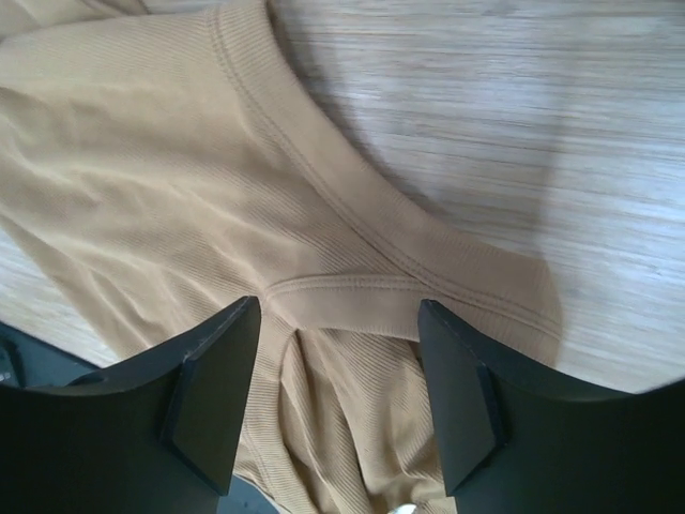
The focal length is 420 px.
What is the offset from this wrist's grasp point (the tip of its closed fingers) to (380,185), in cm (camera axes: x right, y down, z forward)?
(1.7, -4.6, 1.6)

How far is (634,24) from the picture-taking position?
0.394 feet

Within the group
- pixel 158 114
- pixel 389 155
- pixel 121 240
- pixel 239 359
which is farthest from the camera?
pixel 121 240

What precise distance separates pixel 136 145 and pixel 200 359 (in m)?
0.15

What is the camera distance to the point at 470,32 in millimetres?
139

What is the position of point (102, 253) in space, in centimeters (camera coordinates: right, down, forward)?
(-14.0, -0.2, 24.1)

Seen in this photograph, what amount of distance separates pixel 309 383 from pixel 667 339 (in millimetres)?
160

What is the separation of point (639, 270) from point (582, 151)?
0.149ft

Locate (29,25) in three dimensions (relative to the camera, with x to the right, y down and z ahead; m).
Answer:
(-0.156, -0.114, 0.205)

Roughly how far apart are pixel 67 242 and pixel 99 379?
0.21 metres

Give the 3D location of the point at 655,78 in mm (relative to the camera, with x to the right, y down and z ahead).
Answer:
(92, -52, 122)

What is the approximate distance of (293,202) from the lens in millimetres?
173

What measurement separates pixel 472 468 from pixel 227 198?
5.58 inches

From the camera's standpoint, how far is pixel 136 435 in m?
0.06

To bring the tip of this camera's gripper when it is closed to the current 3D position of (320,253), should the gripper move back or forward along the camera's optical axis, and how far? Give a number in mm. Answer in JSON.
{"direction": "forward", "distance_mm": 25}

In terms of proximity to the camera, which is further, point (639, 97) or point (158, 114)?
point (158, 114)

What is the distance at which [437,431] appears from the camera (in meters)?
0.12

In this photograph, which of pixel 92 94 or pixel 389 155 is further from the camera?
pixel 92 94

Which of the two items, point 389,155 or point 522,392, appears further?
point 389,155

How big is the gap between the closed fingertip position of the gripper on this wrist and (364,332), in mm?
39

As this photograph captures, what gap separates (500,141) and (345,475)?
0.580ft

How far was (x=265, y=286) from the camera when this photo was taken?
0.19 m

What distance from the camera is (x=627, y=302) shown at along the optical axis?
0.15 metres

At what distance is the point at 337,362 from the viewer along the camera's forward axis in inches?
7.67

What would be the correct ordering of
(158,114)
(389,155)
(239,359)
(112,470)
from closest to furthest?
(112,470), (239,359), (389,155), (158,114)

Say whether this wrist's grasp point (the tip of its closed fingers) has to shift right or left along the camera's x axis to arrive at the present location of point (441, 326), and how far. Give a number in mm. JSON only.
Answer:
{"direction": "right", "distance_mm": 30}

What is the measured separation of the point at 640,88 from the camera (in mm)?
124
